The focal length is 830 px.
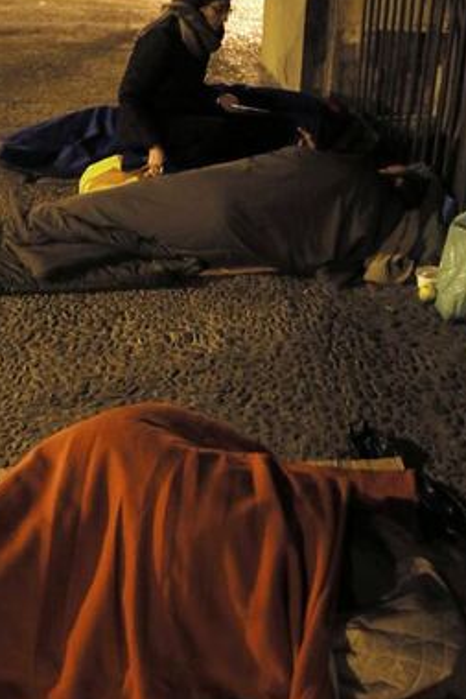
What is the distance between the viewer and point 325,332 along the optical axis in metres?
3.34

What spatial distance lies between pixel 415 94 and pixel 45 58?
13.9 ft

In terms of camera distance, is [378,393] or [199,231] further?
[199,231]

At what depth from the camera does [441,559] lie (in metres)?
1.59

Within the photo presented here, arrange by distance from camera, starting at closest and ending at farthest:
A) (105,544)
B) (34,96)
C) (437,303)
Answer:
(105,544)
(437,303)
(34,96)

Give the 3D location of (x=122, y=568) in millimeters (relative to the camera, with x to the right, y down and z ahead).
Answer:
(-183, 364, 1407)

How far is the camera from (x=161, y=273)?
3.64 m

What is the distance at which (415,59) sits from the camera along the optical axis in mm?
4546

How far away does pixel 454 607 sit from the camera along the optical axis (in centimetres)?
151

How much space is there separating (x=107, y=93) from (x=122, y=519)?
18.4 ft

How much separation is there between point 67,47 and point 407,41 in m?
4.33

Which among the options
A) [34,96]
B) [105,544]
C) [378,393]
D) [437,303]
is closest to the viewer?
[105,544]

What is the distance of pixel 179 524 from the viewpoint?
1.38 m

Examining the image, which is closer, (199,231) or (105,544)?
(105,544)

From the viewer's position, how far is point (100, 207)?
3.74 m

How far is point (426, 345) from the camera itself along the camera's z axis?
3277 mm

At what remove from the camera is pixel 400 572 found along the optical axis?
58.7 inches

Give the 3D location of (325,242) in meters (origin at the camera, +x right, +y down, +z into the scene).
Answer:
(0.41, -0.48, 3.70)

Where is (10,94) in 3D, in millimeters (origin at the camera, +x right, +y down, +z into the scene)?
(-1697, -1938, 6325)

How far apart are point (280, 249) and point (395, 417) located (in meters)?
1.15

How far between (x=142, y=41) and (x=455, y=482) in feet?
9.66

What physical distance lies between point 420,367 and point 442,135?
6.08 feet

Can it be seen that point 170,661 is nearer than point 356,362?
Yes
